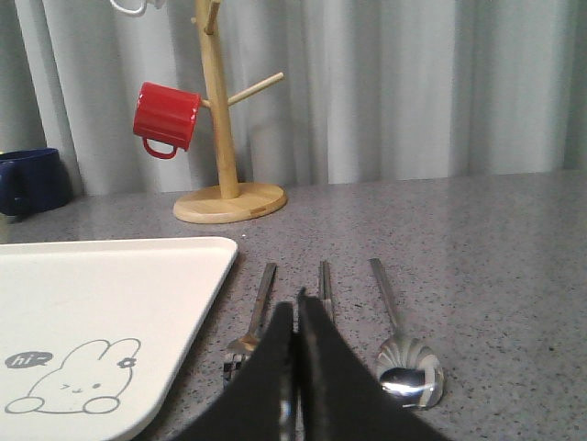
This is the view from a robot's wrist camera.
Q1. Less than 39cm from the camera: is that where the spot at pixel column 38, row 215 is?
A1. nope

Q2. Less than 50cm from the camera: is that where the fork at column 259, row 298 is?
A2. yep

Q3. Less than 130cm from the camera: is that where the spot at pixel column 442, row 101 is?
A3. yep

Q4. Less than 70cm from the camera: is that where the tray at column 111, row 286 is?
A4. yep

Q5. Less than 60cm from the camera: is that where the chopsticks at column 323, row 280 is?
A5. yep

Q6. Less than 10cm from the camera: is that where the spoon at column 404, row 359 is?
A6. nope

